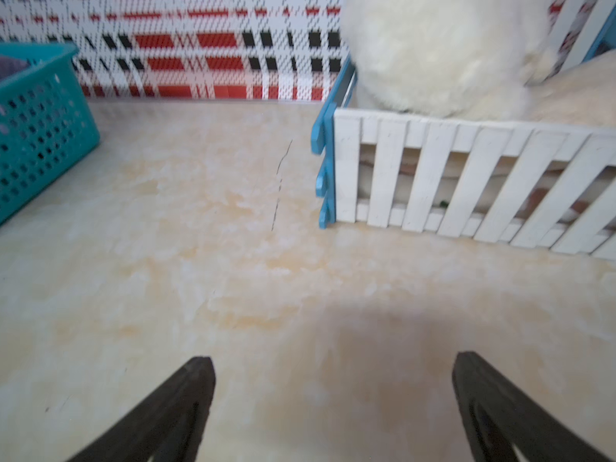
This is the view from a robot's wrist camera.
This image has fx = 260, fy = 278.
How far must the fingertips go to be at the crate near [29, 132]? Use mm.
422
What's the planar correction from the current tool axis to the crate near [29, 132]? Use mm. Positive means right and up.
(-342, 48)
